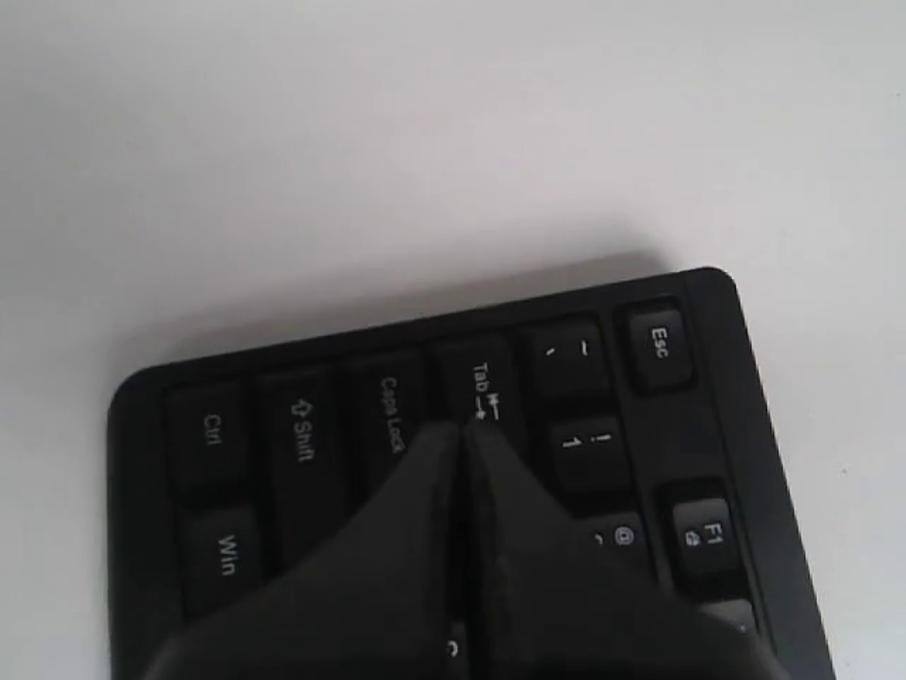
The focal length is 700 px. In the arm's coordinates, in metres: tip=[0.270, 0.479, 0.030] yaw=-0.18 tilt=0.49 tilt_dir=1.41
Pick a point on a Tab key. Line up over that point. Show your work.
Tab key: pixel (483, 383)
Going straight down, the gripper lands at: (455, 479)
Gap right in the image ≈ 0.005 m
Gap up in the image ≈ 0.022 m
Image right, in the arm's axes = (cos(yaw), sin(yaw)) = (cos(-0.18), sin(-0.18)) = (0.984, -0.179)
Image up, in the arm's axes = (-sin(yaw), cos(yaw)) = (0.179, 0.984)
Move = gap right × image right + gap up × image up = 0.005 × (0.984, -0.179) + 0.022 × (0.179, 0.984) = (0.009, 0.021) m
Target = tip + move = (0.270, 0.479) + (0.009, 0.021) = (0.279, 0.500) m
Length of the move = √(0.009² + 0.021²) = 0.023 m
Lined up before moving (within 0.02 m)? 0.023 ≥ 0.02, so no
